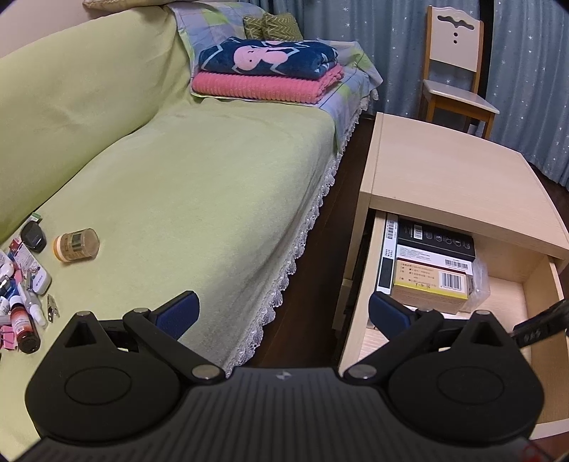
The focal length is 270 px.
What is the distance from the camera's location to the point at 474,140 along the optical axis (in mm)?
483

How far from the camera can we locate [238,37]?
877 millimetres

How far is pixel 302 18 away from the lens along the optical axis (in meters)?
1.239

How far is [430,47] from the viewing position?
1050 mm

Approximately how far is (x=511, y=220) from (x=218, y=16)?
1.142m

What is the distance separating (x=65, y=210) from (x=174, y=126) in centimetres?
38.6

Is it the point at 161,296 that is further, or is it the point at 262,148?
the point at 262,148

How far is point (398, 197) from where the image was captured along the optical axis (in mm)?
326

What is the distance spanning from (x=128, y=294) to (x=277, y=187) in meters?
0.307

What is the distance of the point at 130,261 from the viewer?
34.3 cm

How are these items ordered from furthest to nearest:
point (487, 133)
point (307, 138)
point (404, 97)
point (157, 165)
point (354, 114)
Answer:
point (404, 97), point (487, 133), point (354, 114), point (307, 138), point (157, 165)

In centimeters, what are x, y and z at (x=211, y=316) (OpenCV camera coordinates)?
(-10.2, 11.4, 34.7)

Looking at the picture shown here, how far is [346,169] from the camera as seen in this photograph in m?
1.159

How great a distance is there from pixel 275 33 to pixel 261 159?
84.5cm

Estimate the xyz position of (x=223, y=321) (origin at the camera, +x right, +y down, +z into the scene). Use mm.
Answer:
(-93, 133, 383)

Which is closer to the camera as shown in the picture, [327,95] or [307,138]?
[307,138]

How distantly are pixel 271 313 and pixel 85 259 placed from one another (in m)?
0.380

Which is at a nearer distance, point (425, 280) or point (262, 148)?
point (425, 280)

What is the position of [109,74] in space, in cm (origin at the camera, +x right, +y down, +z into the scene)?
(-49.6, -45.0, 53.4)

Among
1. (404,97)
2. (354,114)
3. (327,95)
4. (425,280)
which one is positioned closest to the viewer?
(425,280)

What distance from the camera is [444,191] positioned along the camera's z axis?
33.4cm

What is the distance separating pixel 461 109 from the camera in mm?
1081

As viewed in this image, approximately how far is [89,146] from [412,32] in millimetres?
1604
